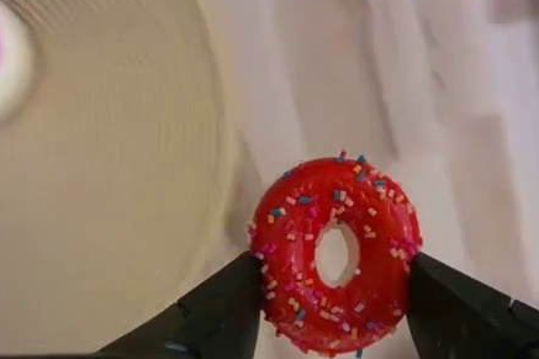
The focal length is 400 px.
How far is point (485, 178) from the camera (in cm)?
26.6
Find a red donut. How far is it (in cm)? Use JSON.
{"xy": [334, 191], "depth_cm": 9.9}
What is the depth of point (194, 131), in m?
0.247
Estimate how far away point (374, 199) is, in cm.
9.9
